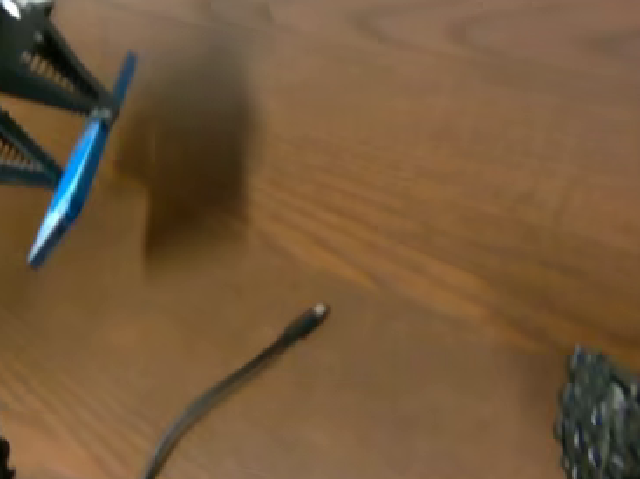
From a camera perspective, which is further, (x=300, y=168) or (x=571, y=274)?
(x=300, y=168)

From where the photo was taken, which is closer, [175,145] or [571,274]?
[571,274]

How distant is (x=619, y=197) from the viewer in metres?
0.359

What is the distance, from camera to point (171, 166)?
1.523ft

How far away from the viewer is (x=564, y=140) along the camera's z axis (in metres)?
0.390

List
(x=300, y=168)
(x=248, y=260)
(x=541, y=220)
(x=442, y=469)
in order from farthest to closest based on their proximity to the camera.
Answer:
1. (x=300, y=168)
2. (x=248, y=260)
3. (x=541, y=220)
4. (x=442, y=469)

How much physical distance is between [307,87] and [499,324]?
0.255m

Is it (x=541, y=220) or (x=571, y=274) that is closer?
(x=571, y=274)

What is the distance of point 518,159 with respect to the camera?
0.390m

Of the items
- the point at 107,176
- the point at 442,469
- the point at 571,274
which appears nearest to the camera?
the point at 442,469

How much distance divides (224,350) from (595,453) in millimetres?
300

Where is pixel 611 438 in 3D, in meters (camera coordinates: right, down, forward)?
(0.040, 0.028, 0.084)

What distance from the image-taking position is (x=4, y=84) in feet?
0.911

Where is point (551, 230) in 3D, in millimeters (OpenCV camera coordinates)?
(139, -6, 356)

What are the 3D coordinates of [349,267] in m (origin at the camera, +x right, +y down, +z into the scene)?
(0.018, 0.018, 0.373)

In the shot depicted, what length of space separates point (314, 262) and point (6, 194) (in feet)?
1.035

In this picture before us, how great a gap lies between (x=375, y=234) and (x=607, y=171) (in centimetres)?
14.8

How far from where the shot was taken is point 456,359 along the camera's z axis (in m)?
0.326

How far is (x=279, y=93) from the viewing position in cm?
48.3

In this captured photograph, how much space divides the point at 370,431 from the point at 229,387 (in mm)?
89

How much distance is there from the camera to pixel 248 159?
0.448 m

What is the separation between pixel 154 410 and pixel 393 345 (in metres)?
0.152

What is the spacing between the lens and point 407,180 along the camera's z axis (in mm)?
401
